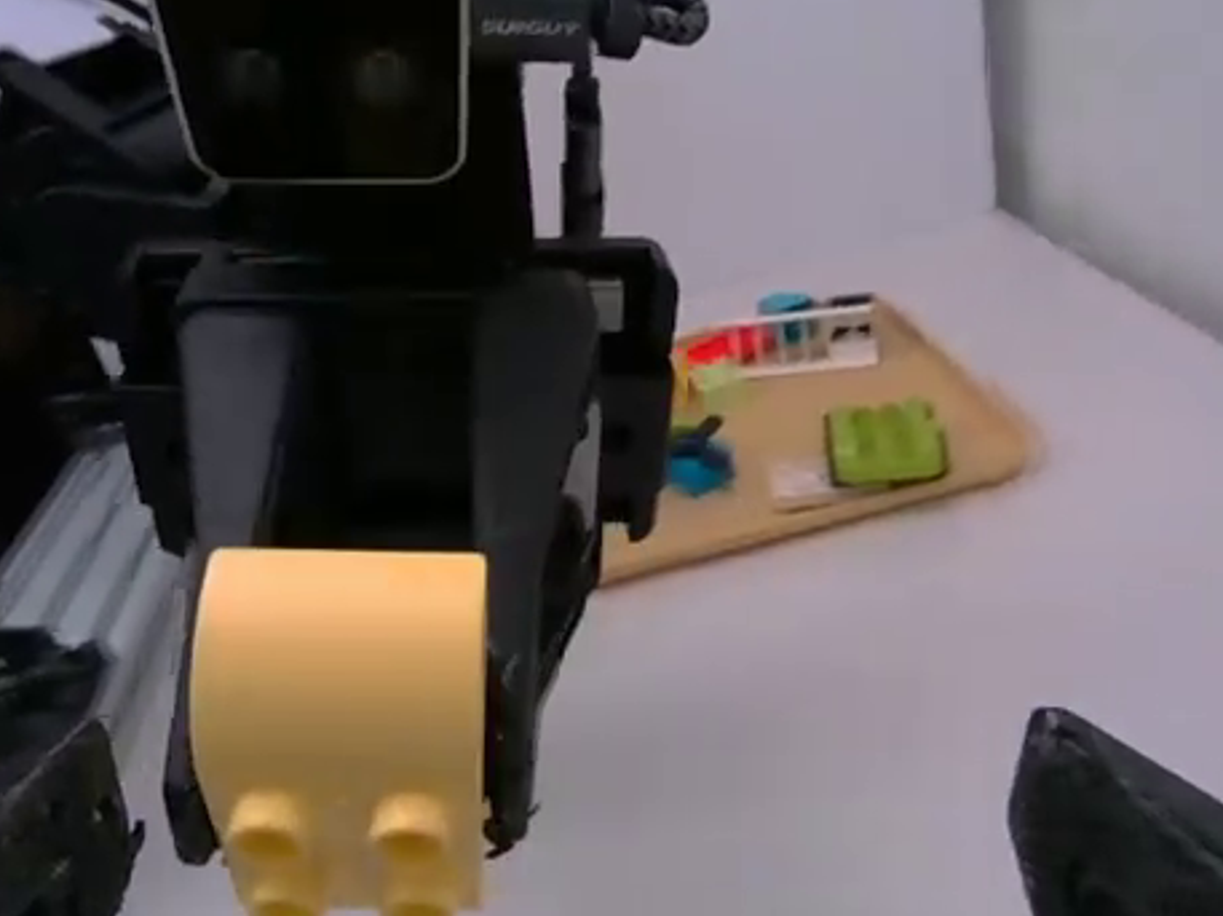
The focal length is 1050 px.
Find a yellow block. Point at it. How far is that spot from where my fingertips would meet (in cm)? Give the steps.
Where the fingertips would meet: at (570, 772), depth ≈ 9.5 cm
Yellow block: at (338, 697), depth ≈ 11.3 cm
Ahead = object depth − fingertip depth = 11.3 − 9.5 = 1.8 cm
Right of the fingertips ≈ -2.5 cm
Down from the fingertips ≈ -0.1 cm
Total distance = √(ahead² + right² + down²) = √(1.8² + (-2.5)² + (-0.1)²) = 3.1 cm
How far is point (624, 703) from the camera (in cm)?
48.8
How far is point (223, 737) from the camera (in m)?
0.11
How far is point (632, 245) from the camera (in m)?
0.19
